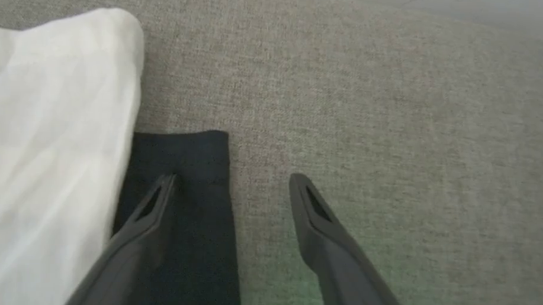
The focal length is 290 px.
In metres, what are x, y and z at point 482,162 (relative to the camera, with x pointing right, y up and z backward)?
(0.101, -0.005, -0.153)

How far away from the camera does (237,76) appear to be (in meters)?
0.14

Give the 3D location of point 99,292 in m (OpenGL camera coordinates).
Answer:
(-0.037, -0.031, -0.059)

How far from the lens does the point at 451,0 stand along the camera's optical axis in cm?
26.1

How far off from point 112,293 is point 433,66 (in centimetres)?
18.0

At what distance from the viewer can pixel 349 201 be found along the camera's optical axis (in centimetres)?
12.8

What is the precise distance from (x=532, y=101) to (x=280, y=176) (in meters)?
0.16

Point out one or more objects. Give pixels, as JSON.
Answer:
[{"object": "black cuff", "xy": [194, 156]}]

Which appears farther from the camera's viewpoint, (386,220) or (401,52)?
(401,52)

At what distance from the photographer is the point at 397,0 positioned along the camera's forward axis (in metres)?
0.27

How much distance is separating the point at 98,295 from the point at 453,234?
0.14m

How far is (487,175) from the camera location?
0.15 m

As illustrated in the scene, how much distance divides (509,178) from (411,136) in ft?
0.18

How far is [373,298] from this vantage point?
67 millimetres

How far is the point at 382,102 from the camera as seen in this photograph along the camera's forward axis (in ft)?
0.50

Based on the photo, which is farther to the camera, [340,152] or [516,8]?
[516,8]

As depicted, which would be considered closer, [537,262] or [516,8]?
[537,262]

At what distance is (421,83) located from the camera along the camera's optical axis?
161 millimetres
